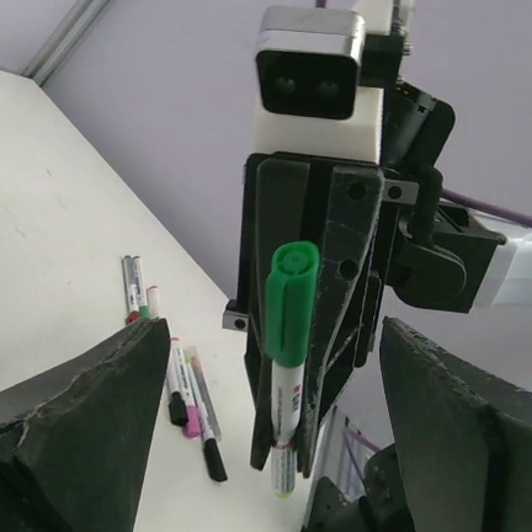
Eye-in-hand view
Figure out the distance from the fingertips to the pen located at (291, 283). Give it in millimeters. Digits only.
30
